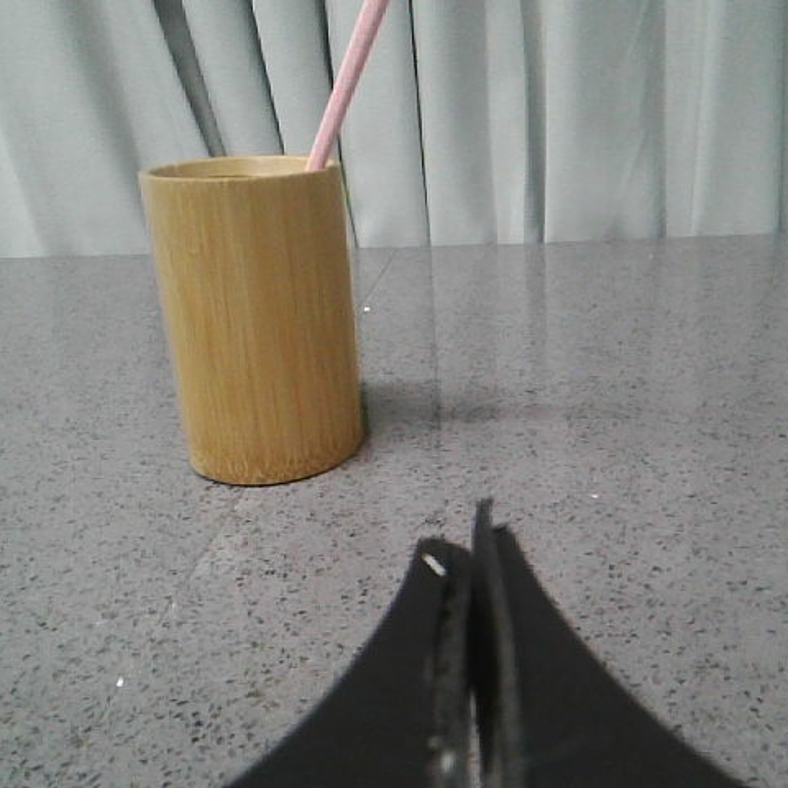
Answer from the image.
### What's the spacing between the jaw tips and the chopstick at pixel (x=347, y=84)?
About 24.4cm straight-line.

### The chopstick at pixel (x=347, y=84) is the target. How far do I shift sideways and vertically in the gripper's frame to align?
It's 4.5cm to the left and 6.6cm up.

